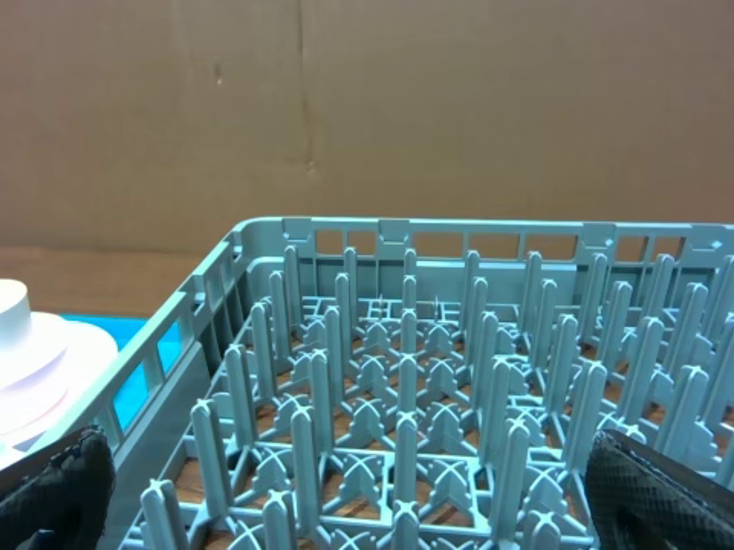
From where the camera sits, does point [402, 37] lie nearer than point [3, 190]?
yes
From where the camera sits, does point [298, 81] lie nearer than point [23, 372]?
no
From where the camera sits, does point [733, 312] lie nearer than point [63, 520]?
no
depth of point [352, 396]
I need it in millimeters. Digits only.
392
Distance, point [298, 81] to point [733, 312] in millimeters? Digits only.
481
Tell me the distance between point [3, 190] and point [63, 520]. I need it in millimeters. Digits only.
773
I'm wondering how far point [402, 37] is from point [23, 372]. I need it in millimeters. Digits only.
465
